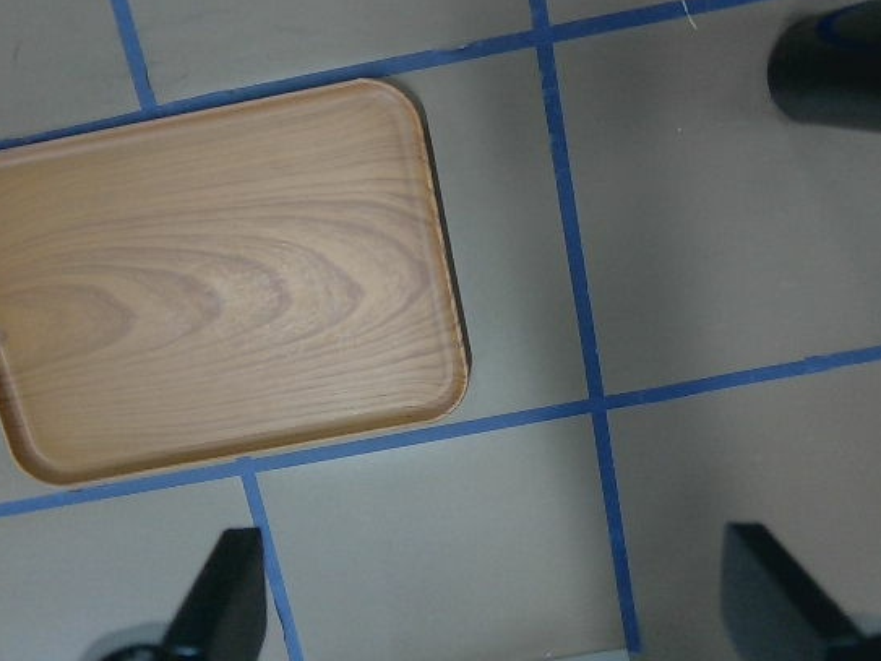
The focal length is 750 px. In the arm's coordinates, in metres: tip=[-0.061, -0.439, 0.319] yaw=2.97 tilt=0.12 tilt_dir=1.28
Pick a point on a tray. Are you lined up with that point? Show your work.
Tray: pixel (218, 283)
Going straight down, the gripper lands at: (455, 252)
Gap right in the image ≈ -0.152 m
Gap up in the image ≈ -0.017 m
Image right, in the arm's axes = (cos(yaw), sin(yaw)) = (cos(2.97), sin(2.97)) = (-0.985, 0.171)
Image up, in the arm's axes = (-sin(yaw), cos(yaw)) = (-0.171, -0.985)
Move = gap right * image right + gap up * image up = -0.152 * (-0.985, 0.171) + (-0.017) * (-0.171, -0.985) = (0.153, -0.009) m
Target = tip + move = (-0.061, -0.439) + (0.153, -0.009) = (0.092, -0.448) m
Length of the move = sqrt(0.153^2 + (-0.009)^2) = 0.153 m
Lined up (within 0.02 m)? 0.153 >= 0.02, so no
